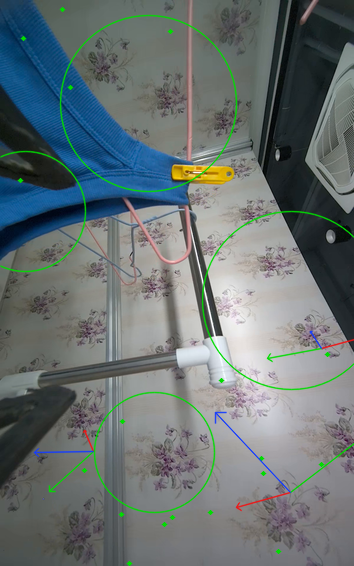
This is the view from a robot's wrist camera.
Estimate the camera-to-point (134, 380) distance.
53.5 centimeters

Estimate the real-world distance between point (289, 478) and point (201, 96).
107.8 centimeters

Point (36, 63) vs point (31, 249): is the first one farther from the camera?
no

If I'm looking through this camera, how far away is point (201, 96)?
67.7 centimeters

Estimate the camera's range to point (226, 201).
74.9 centimeters

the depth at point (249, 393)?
47.8 centimeters

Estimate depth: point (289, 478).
39.6 centimeters

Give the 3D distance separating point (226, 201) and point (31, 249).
74.8 centimeters

